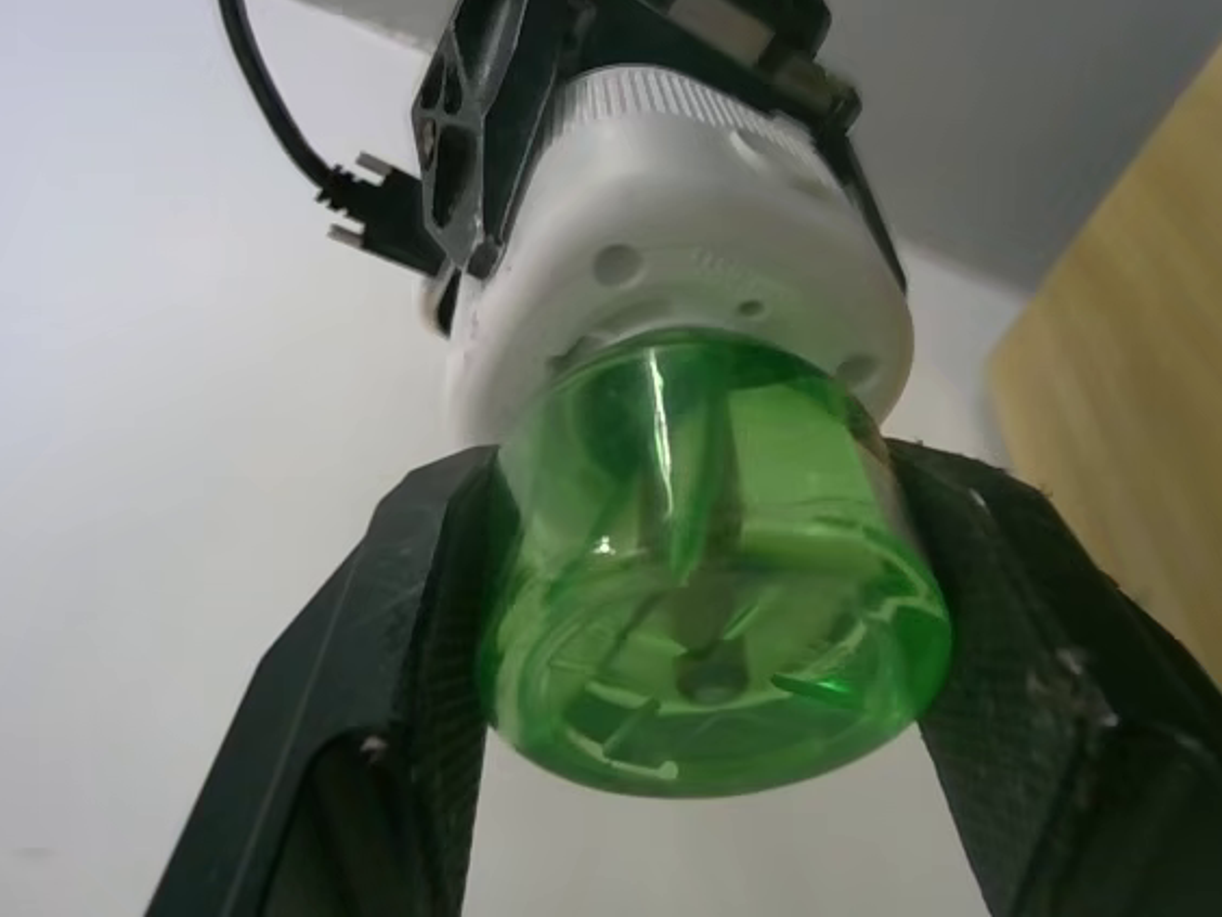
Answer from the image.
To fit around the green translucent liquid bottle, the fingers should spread 3.5 centimetres.
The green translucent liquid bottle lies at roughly 7.3 centimetres from the camera.
